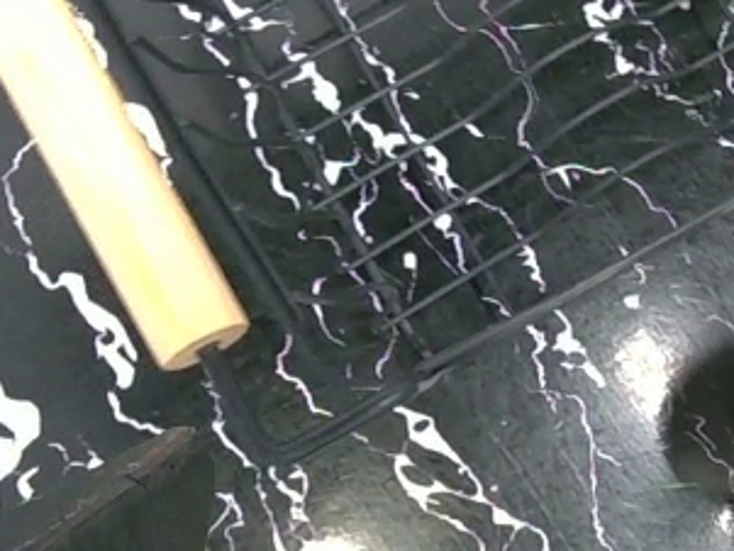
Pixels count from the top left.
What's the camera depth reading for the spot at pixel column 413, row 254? 386 mm
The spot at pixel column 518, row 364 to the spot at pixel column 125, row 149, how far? 219 mm
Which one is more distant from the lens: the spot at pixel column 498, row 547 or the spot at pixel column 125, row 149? the spot at pixel column 498, row 547
